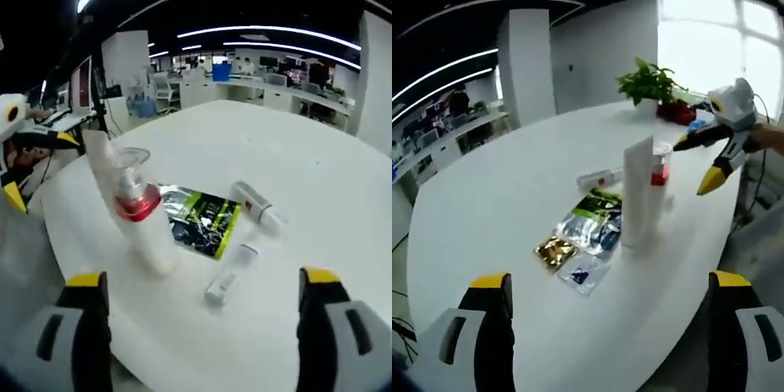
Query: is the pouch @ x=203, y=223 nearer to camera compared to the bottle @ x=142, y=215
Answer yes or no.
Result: no
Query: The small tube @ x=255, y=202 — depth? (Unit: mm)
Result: 268 millimeters
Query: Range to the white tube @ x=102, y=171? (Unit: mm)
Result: 145 millimeters
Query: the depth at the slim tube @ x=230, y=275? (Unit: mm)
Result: 180 millimeters
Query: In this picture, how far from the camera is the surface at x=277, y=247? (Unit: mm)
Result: 231 millimeters
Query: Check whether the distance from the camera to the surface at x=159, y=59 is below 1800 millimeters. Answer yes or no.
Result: no
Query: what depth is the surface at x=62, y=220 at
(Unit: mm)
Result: 300 millimeters
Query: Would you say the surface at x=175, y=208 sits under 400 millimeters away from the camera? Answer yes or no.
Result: yes
